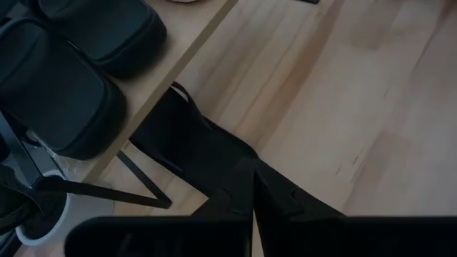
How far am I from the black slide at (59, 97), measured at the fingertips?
0.198 m.

